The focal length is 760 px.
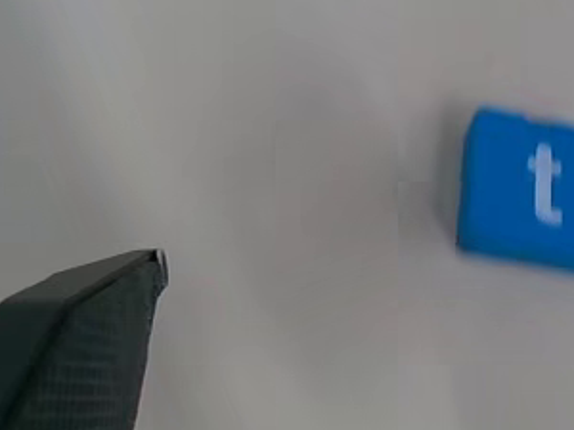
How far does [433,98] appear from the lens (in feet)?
0.599

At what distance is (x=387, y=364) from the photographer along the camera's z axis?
153 millimetres

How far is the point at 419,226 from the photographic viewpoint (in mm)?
168

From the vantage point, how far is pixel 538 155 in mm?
166

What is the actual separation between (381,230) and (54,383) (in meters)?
0.105

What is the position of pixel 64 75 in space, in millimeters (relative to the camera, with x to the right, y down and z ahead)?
(-50, -32, 182)

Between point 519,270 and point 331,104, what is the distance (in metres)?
0.059

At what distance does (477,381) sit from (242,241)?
0.057 metres

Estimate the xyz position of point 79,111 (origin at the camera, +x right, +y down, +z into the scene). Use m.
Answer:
(-0.046, -0.023, 0.177)

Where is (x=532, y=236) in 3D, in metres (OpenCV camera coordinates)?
(0.053, 0.005, 0.157)

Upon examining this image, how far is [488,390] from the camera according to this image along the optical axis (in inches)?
5.87

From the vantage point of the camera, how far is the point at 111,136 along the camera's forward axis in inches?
6.87

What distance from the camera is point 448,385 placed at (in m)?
0.151

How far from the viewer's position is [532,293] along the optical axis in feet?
0.524

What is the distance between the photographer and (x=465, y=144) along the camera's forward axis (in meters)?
0.172
